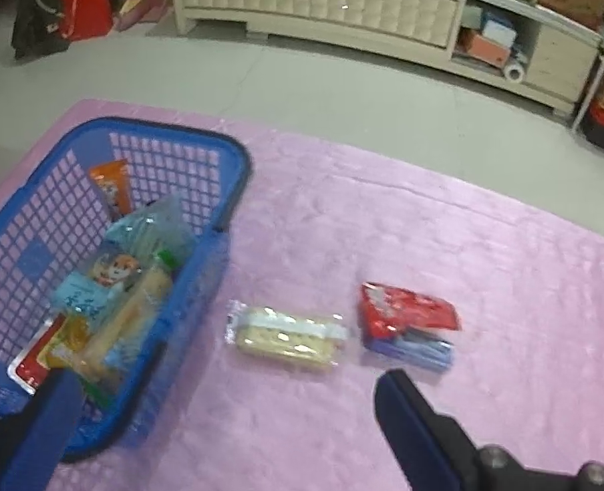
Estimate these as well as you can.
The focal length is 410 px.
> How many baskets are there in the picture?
There is one basket.
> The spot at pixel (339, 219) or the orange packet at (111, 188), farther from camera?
The spot at pixel (339, 219)
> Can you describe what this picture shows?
A blue basket holding packaged items sits on a shiny pink surface beside a few loose packets, with gripper parts at the bottom edge and a pale cabinet in the background.
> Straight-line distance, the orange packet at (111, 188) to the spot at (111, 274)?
Roughly 0.083 m
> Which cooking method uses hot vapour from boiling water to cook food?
Steaming
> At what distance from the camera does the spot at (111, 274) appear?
Roughly 0.315 m
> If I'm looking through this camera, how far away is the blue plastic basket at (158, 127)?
Roughly 0.315 m
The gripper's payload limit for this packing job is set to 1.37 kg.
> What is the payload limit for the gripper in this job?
1.37 kg
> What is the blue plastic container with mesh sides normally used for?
Holding and carrying items
